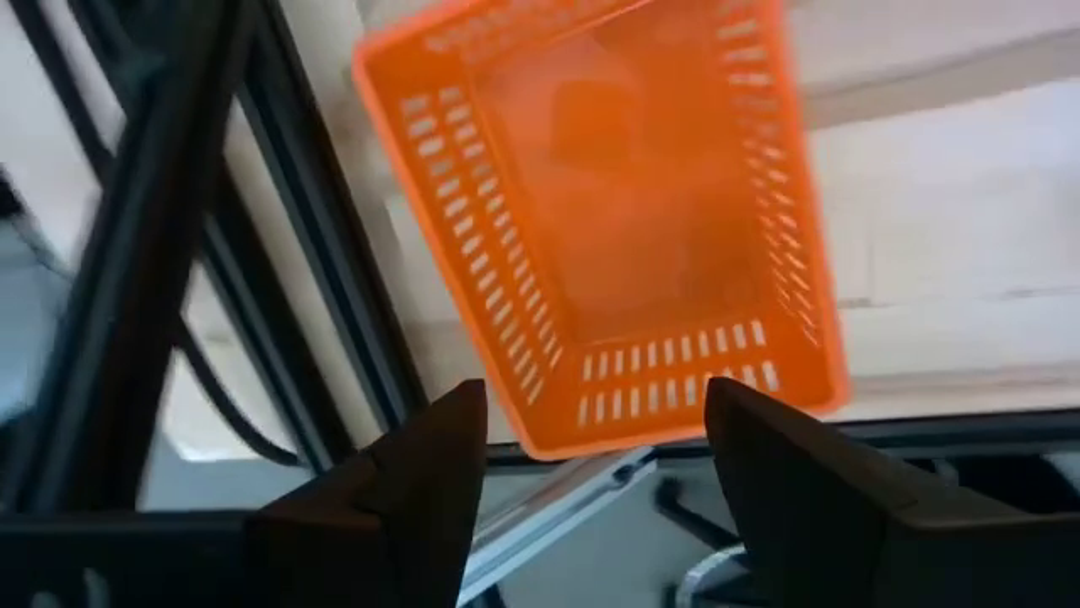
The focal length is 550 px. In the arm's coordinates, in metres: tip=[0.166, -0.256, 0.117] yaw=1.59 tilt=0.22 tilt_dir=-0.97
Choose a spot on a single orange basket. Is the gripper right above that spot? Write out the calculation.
Single orange basket: pixel (608, 222)
Going straight down, the gripper lands at: (630, 211)
Offset right in the picture ≈ -0.009 m
Offset up in the picture ≈ -0.005 m
Picture right, in the arm's axes = (cos(yaw), sin(yaw)) = (cos(1.59), sin(1.59)) = (-0.019, 1.000)
Picture up, in the arm's axes = (-sin(yaw), cos(yaw)) = (-1.000, -0.019)
Move = offset right × picture right + offset up × picture up = -0.009 × (-0.019, 1.000) + (-0.005) × (-1.000, -0.019) = (0.005, -0.009) m
New position = tip + move = (0.166, -0.256) + (0.005, -0.009) = (0.171, -0.265) m
Distance to move = √(0.005² + (-0.009)²) = 0.010 m
Lined up (within 0.02 m)? 0.010 < 0.02, so yes
